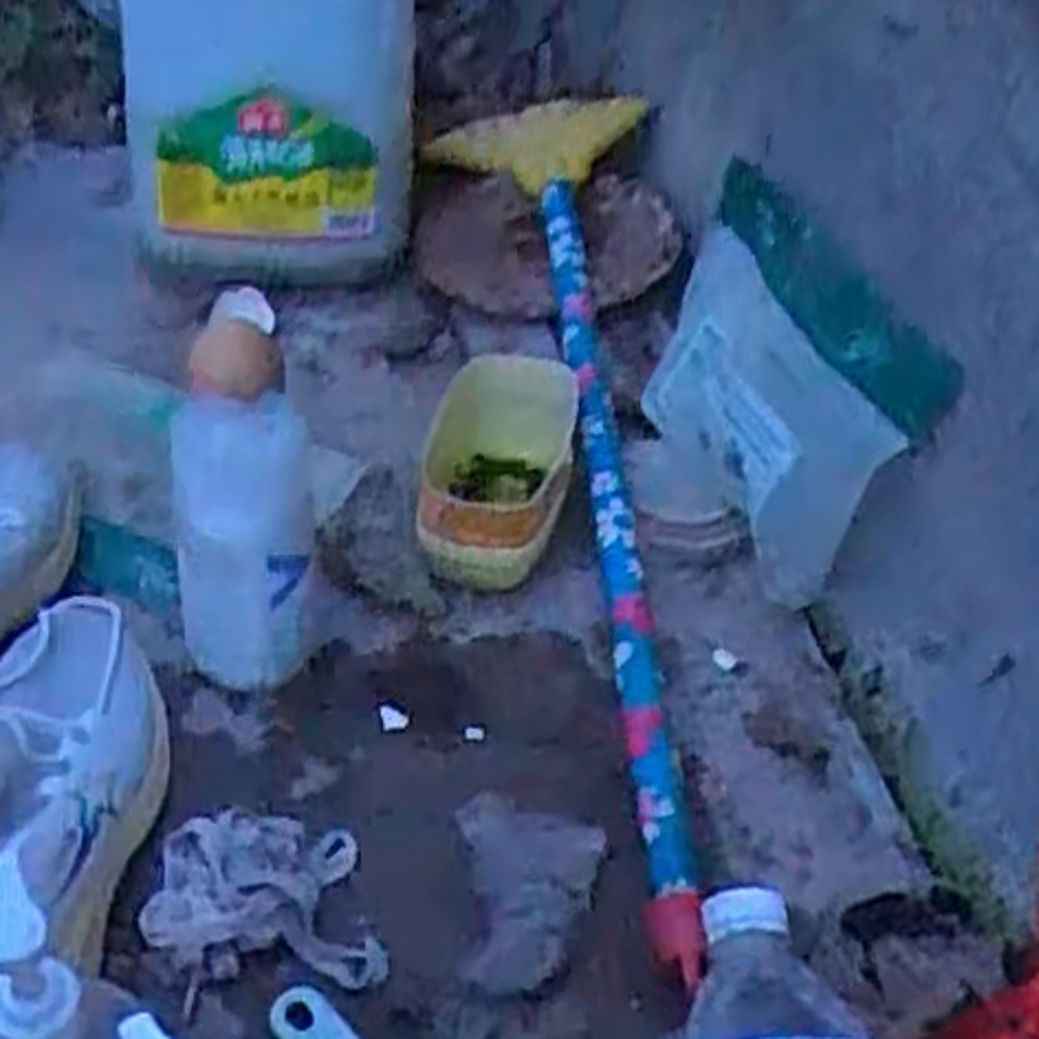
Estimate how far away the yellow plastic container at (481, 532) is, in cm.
83.1
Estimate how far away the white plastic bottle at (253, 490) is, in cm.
68.6
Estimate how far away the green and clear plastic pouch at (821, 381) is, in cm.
80.2
